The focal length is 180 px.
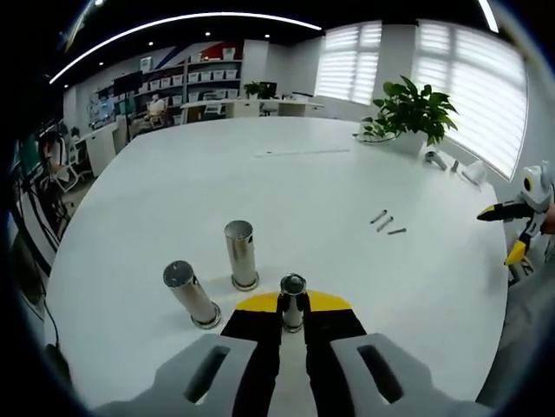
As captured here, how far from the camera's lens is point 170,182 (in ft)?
0.92

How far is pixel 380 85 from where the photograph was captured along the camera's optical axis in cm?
208.5

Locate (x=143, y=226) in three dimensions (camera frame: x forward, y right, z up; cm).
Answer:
(18.9, -19.7, -1.9)

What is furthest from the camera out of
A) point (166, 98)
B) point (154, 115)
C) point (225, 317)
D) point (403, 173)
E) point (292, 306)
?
point (166, 98)

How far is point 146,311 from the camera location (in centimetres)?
10.9

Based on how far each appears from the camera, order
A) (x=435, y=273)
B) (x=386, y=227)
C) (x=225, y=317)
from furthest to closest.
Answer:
1. (x=386, y=227)
2. (x=435, y=273)
3. (x=225, y=317)

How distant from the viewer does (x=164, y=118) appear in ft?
9.30

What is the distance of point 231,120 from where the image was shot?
31.23 inches

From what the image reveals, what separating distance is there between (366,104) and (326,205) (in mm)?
3145

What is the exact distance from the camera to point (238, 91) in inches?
154.98

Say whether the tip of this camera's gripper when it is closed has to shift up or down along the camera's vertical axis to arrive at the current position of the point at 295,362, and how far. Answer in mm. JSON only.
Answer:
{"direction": "down", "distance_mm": 53}

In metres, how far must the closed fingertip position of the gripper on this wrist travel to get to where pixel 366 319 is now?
0.08

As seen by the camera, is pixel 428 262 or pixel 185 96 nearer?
pixel 428 262

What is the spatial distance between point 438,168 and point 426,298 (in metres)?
0.77

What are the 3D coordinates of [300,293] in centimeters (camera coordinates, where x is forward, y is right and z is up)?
(10.1, 0.6, -4.8)

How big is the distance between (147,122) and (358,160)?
4.18 metres

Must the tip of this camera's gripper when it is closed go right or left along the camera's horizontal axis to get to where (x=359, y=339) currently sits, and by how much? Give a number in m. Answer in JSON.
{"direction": "right", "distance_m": 0.024}

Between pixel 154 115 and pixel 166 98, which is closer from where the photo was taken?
pixel 154 115

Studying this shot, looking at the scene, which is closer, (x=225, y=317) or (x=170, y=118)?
(x=225, y=317)

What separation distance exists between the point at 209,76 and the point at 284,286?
16.837 ft

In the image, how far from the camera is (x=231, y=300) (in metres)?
0.14

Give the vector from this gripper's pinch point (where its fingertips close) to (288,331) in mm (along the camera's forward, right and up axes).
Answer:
(7, -5, -35)

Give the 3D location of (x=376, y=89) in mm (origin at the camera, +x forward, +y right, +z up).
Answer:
(2180, 1373, 1928)

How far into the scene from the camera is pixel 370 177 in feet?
1.24

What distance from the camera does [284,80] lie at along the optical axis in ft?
14.24

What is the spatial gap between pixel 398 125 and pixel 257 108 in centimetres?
244.1

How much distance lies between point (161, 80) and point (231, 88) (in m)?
1.95
